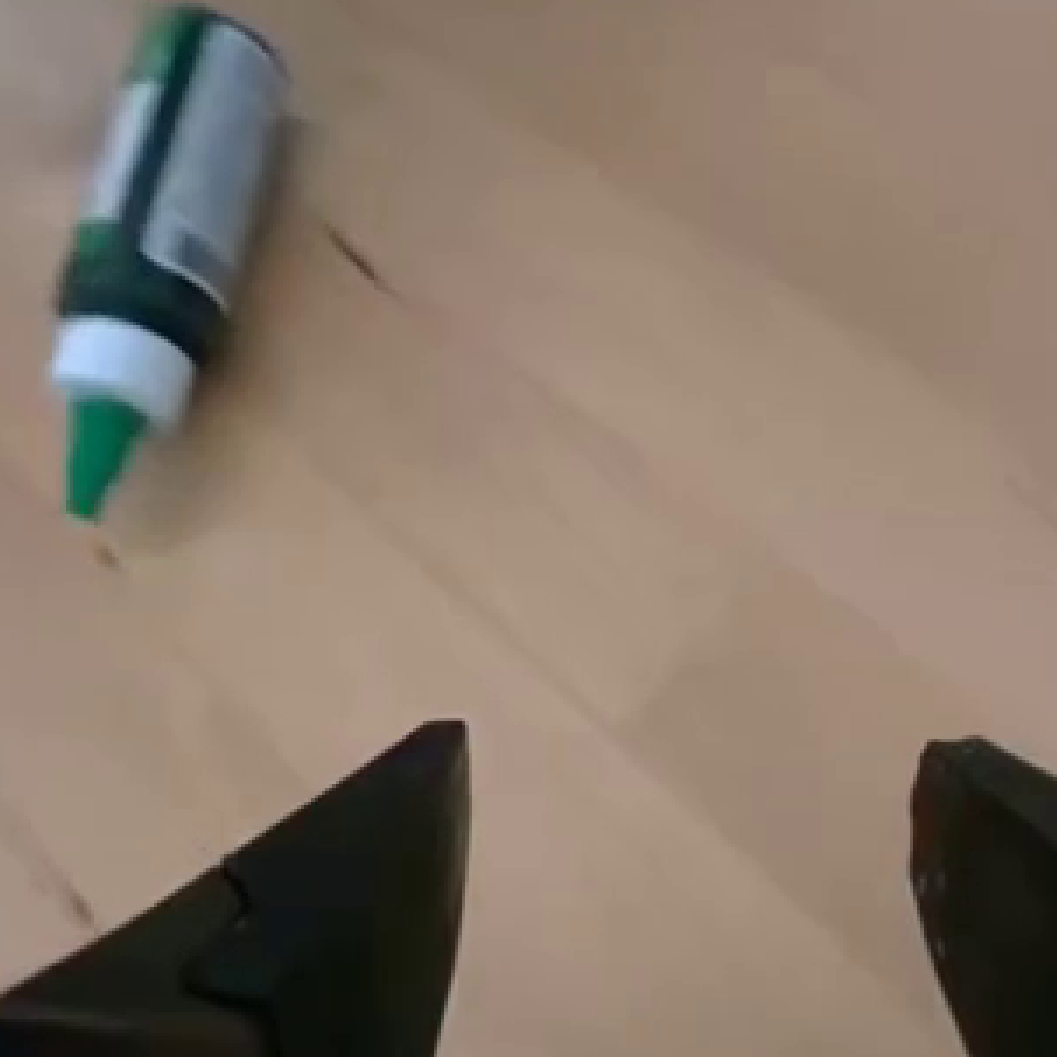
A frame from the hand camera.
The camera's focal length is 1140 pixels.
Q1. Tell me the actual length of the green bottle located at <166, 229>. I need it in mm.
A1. ~118mm

